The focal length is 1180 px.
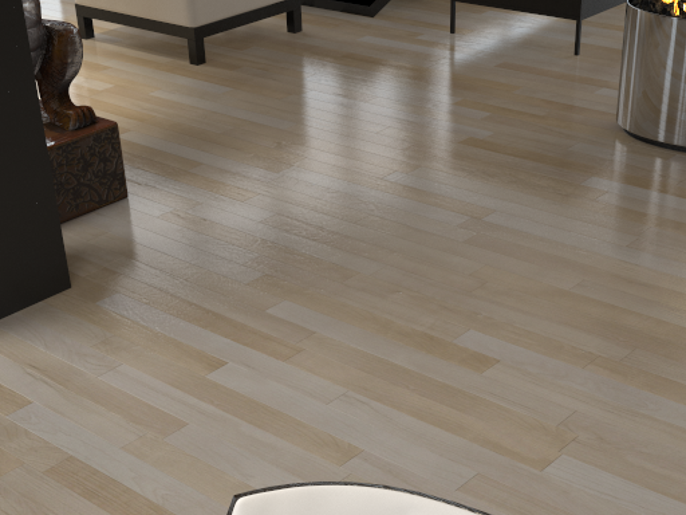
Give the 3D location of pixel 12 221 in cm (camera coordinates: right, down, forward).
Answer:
(-104, -11, 376)

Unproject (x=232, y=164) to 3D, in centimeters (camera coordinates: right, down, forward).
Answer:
(-46, -38, 502)

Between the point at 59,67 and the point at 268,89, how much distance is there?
64.7 inches

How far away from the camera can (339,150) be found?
5114mm

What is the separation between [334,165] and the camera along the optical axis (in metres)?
4.96

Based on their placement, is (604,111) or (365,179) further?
(604,111)

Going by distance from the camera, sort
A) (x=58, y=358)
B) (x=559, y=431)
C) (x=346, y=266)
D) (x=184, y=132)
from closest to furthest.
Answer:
(x=559, y=431)
(x=58, y=358)
(x=346, y=266)
(x=184, y=132)

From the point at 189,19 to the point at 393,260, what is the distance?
2670 millimetres

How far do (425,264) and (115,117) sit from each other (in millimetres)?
2180

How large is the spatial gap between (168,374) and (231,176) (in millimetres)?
1588

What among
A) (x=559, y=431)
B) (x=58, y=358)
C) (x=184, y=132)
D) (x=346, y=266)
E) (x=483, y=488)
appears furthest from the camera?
(x=184, y=132)

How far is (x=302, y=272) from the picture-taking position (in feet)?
13.3

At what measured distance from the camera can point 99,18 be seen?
6.78 m

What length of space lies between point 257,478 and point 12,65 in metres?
1.53

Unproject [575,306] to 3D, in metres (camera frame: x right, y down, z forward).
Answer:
(0.73, 0.16, 3.75)

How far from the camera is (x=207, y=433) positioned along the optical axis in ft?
10.4

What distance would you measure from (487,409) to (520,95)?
2.76 metres

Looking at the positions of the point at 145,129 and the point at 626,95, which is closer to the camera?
the point at 626,95

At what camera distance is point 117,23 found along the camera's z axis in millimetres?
6690

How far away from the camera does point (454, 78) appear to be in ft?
19.6

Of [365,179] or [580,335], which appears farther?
[365,179]

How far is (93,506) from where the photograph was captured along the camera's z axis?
9.43 ft

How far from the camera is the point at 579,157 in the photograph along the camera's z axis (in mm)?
4930
